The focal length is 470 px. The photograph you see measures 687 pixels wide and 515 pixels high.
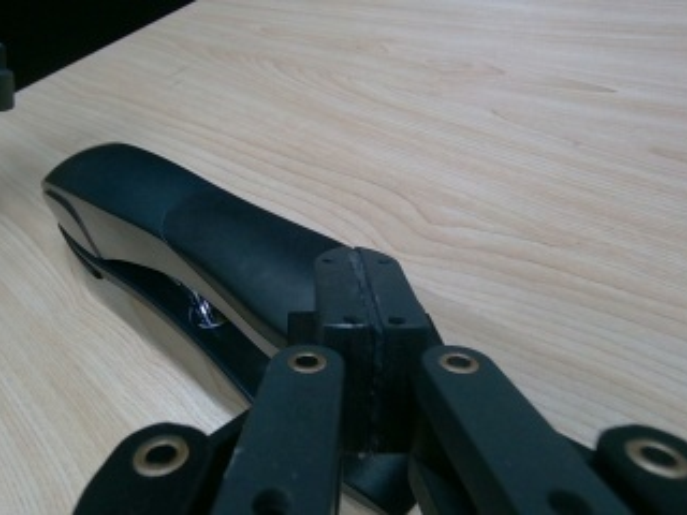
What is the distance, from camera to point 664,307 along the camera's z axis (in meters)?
0.193

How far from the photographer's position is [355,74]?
370mm

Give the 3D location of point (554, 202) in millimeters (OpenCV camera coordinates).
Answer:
(106, -28, 242)

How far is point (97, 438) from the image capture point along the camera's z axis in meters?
0.181

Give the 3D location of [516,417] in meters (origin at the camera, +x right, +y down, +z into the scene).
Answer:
(0.021, 0.020, 0.059)

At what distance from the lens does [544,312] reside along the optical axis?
198 millimetres

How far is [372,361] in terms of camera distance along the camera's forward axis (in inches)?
2.97

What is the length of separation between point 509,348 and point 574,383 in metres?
0.025

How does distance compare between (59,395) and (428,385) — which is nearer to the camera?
(428,385)

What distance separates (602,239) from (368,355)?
18.7cm

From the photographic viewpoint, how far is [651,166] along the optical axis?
9.87 inches

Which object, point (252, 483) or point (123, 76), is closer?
point (252, 483)

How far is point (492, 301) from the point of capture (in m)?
0.205

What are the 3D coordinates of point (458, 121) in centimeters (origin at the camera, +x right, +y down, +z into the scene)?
(7.3, -8.7, 30.4)

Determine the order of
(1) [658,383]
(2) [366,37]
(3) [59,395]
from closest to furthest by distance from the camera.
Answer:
(1) [658,383] → (3) [59,395] → (2) [366,37]

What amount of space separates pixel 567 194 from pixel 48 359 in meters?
0.269

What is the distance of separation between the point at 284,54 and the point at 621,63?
262mm

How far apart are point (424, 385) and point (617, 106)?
29.2cm

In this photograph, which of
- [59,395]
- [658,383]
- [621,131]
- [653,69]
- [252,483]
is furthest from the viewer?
[653,69]

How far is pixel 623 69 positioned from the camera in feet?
1.048

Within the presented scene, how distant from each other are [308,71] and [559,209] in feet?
0.781

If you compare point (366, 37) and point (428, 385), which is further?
point (366, 37)

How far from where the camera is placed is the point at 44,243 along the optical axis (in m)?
0.274
